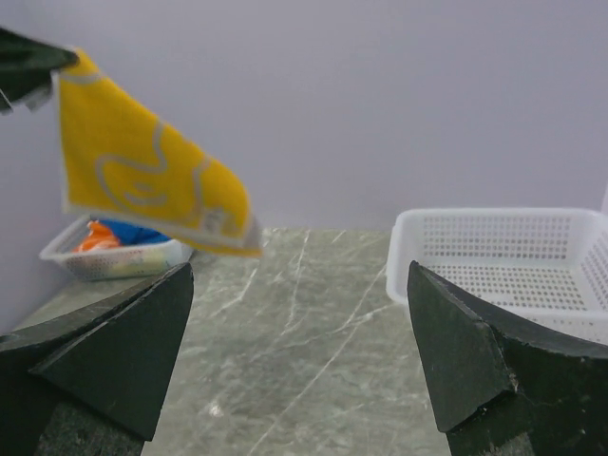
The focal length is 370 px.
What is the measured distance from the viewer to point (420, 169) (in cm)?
77.3

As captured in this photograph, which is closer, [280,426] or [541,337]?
[541,337]

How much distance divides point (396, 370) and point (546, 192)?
465 mm

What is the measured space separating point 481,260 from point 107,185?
64.1cm

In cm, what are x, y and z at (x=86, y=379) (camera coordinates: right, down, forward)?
(-4.9, 3.3, 8.0)

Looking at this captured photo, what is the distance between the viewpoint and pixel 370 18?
65.1cm

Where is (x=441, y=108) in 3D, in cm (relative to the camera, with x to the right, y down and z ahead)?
(24.3, -22.0, 69.5)

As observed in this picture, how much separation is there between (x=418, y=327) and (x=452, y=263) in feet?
2.110

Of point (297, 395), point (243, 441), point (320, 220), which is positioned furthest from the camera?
point (320, 220)

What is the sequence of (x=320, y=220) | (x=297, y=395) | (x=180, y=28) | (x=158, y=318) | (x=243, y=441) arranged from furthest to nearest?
(x=320, y=220), (x=180, y=28), (x=297, y=395), (x=243, y=441), (x=158, y=318)

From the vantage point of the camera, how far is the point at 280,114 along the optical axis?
804 millimetres

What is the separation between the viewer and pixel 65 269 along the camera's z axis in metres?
0.946

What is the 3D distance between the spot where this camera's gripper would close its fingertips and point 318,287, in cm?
60.6

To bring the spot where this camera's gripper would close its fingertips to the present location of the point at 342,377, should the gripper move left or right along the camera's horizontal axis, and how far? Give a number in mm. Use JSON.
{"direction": "right", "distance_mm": 52}

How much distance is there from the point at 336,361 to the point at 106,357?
0.538 meters

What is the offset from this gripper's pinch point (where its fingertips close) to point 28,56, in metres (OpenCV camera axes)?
(-0.278, -0.189, 0.221)

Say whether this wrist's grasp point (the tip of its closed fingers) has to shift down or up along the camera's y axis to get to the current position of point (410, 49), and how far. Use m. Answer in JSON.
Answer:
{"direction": "up", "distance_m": 0.331}

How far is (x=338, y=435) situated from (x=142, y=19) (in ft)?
2.843

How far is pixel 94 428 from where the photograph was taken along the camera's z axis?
83 mm

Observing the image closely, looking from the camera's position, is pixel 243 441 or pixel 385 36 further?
pixel 385 36

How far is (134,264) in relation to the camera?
838 millimetres

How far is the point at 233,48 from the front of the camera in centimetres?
75.7

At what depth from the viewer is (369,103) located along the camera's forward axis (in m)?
0.731

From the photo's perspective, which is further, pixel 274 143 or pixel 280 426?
pixel 274 143

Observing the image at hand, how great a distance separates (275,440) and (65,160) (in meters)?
0.434

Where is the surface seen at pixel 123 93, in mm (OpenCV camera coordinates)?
(-211, -149, 414)

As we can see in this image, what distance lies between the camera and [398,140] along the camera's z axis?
754mm
